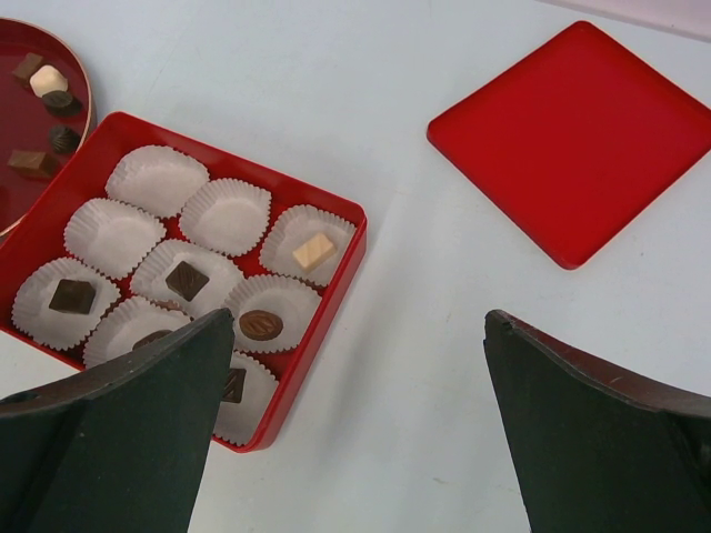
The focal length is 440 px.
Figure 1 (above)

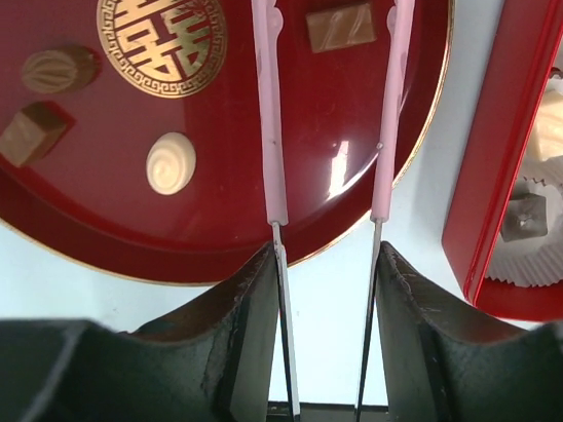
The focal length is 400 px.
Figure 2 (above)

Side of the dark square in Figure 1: left.
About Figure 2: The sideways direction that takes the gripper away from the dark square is left.
